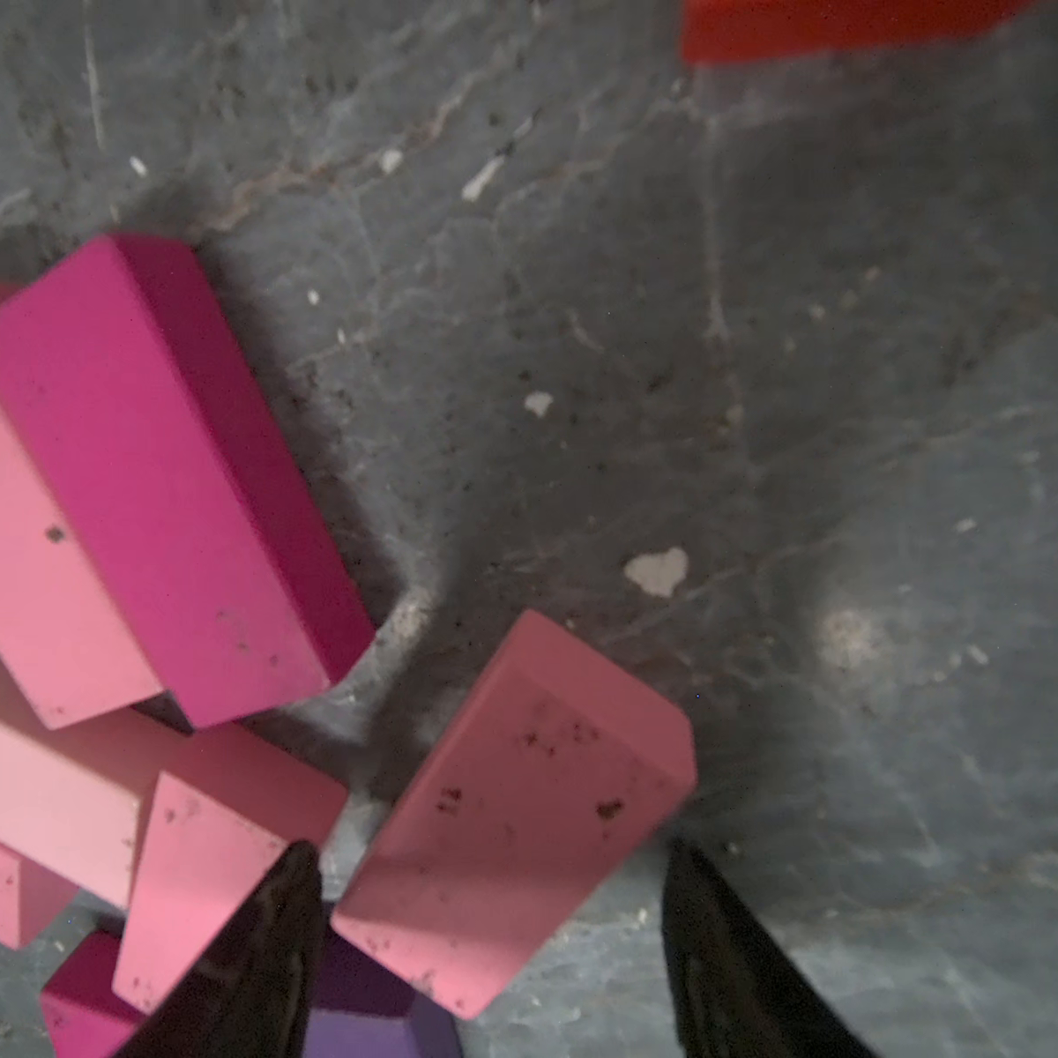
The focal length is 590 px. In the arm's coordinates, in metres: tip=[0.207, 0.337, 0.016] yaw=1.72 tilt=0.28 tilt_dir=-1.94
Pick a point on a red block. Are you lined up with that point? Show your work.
Red block: pixel (734, 41)
Going straight down, the gripper lands at: (504, 868)
Offset right in the picture ≈ 0.022 m
Offset up in the picture ≈ 0.102 m
Picture right, in the arm's axes = (cos(yaw), sin(yaw)) = (cos(1.72), sin(1.72)) = (-0.149, 0.989)
Picture up, in the arm's axes = (-sin(yaw), cos(yaw)) = (-0.989, -0.149)
Move = offset right * picture right + offset up * picture up = 0.022 * (-0.149, 0.989) + 0.102 * (-0.989, -0.149) = (-0.104, 0.007) m
New position = tip + move = (0.207, 0.337) + (-0.104, 0.007) = (0.103, 0.344) m
Length of the move = sqrt((-0.104)^2 + 0.007^2) = 0.104 m
Lined up (within 0.02 m)? 0.104 >= 0.02, so no
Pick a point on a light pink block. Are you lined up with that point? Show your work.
Light pink block: pixel (558, 773)
Going straight down, the gripper lands at: (504, 868)
Offset right in the picture ≈ 0.009 m
Offset up in the picture ≈ 0.023 m
Picture right, in the arm's axes = (cos(yaw), sin(yaw)) = (cos(1.72), sin(1.72)) = (-0.149, 0.989)
Picture up, in the arm's axes = (-sin(yaw), cos(yaw)) = (-0.989, -0.149)
Move = offset right * picture right + offset up * picture up = 0.009 * (-0.149, 0.989) + 0.023 * (-0.989, -0.149) = (-0.024, 0.005) m
New position = tip + move = (0.207, 0.337) + (-0.024, 0.005) = (0.183, 0.342) m
Length of the move = sqrt((-0.024)^2 + 0.005^2) = 0.025 m
Lined up (within 0.02 m)? 0.025 >= 0.02, so no
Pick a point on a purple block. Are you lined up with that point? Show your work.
Purple block: pixel (369, 1019)
Going straight down, the gripper lands at: (504, 868)
Offset right in the picture ≈ -0.023 m
Offset up in the picture ≈ -0.035 m
Picture right, in the arm's axes = (cos(yaw), sin(yaw)) = (cos(1.72), sin(1.72)) = (-0.149, 0.989)
Picture up, in the arm's axes = (-sin(yaw), cos(yaw)) = (-0.989, -0.149)
Move = offset right * picture right + offset up * picture up = -0.023 * (-0.149, 0.989) + (-0.035) * (-0.989, -0.149) = (0.038, -0.018) m
New position = tip + move = (0.207, 0.337) + (0.038, -0.018) = (0.245, 0.319) m
Length of the move = sqrt(0.038^2 + (-0.018)^2) = 0.042 m
Lined up (within 0.02 m)? 0.042 >= 0.02, so no
